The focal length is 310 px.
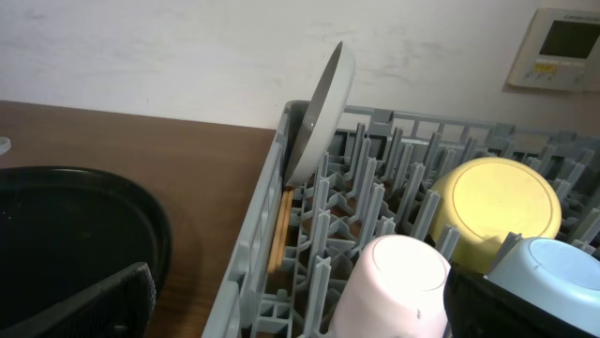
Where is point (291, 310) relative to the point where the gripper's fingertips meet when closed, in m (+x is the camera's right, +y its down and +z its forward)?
(-0.005, 0.082, 0.154)

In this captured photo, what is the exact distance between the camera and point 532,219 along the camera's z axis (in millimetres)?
270

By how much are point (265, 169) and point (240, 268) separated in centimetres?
11.0

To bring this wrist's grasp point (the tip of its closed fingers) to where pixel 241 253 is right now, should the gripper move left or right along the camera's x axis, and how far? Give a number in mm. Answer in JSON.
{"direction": "left", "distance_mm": 35}

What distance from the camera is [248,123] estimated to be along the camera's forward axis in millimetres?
630

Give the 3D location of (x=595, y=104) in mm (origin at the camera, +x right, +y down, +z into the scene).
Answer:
(552, -117, 559)

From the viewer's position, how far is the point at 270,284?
0.909 ft

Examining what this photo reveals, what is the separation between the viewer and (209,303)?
0.272m

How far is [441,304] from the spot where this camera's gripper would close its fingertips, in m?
0.115

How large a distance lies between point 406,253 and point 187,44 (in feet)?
1.772

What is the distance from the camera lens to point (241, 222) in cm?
37.3

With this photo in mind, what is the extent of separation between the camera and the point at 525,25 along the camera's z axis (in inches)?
19.84

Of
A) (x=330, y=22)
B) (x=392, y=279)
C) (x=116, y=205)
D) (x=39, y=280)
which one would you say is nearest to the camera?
(x=392, y=279)

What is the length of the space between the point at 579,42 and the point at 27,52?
998 millimetres

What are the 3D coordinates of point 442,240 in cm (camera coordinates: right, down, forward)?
(13.2, 6.6, 27.5)

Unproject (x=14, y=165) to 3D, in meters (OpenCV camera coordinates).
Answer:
(-0.409, -0.003, 0.436)

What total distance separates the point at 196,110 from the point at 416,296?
56.3cm

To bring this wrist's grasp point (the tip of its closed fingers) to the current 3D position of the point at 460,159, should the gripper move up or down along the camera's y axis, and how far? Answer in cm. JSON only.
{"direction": "up", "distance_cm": 4.9}

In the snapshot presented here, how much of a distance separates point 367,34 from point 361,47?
0.023 meters

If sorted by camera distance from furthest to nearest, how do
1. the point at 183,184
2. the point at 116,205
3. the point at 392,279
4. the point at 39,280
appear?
1. the point at 183,184
2. the point at 116,205
3. the point at 39,280
4. the point at 392,279

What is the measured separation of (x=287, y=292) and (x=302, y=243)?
0.221 feet

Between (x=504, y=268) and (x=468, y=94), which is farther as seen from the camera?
(x=468, y=94)

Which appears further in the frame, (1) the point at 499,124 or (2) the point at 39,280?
(1) the point at 499,124

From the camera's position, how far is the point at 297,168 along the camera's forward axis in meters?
0.305

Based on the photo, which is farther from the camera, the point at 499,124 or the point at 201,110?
the point at 201,110

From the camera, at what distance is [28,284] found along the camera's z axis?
10.62 inches

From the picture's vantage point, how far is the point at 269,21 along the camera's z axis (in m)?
0.533
